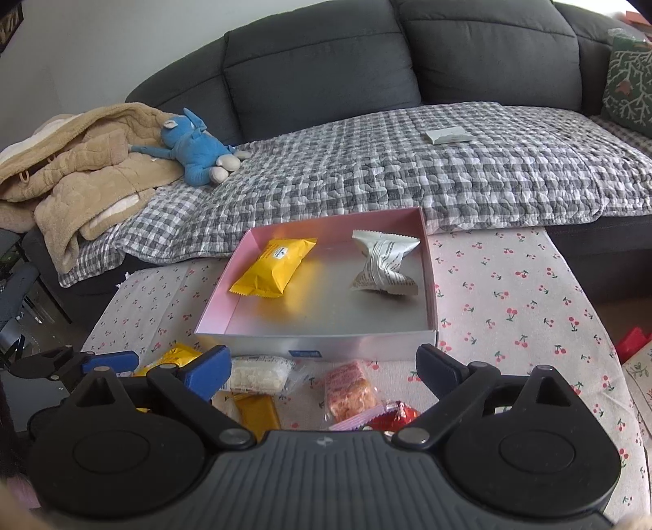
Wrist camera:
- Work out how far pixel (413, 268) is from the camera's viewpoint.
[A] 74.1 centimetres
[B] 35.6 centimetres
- B
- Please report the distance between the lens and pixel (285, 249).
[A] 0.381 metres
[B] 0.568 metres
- A
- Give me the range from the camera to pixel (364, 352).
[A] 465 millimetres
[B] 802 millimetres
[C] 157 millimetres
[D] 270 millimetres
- D
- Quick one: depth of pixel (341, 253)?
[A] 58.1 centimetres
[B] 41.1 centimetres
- B
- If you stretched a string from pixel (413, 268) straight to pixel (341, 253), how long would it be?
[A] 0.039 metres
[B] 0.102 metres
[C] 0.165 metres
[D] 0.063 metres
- B
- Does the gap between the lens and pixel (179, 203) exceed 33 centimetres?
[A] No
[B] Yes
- B
